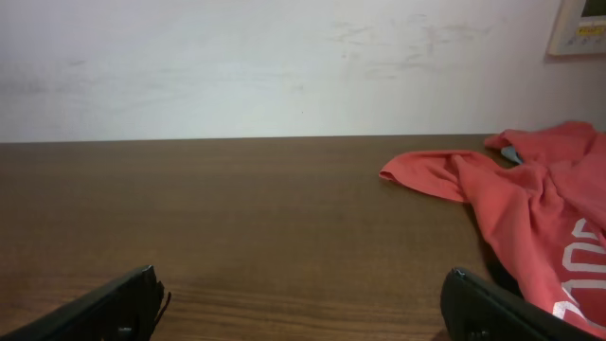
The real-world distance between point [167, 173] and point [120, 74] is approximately 0.25 m.
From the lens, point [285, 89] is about 0.59 m away.
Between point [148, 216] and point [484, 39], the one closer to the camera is point [148, 216].
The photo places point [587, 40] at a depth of 0.49 m.
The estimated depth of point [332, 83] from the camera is 0.57 m.
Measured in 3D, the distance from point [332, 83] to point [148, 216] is 0.38 m.
